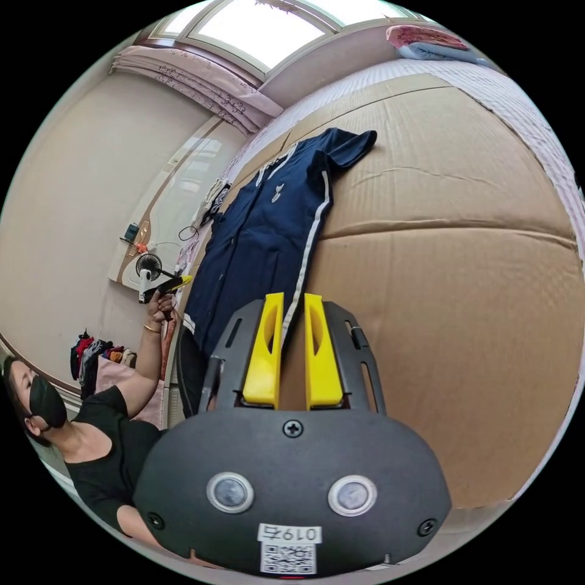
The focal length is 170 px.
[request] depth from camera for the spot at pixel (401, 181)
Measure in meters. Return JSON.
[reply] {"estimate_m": 0.332}
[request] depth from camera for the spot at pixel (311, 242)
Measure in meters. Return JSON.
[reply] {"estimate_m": 0.451}
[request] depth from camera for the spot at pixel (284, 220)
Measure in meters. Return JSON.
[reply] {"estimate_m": 0.614}
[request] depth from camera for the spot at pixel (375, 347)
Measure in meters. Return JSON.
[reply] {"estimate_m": 0.298}
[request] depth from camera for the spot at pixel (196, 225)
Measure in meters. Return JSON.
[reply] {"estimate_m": 2.091}
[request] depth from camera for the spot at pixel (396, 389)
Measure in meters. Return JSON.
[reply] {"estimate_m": 0.245}
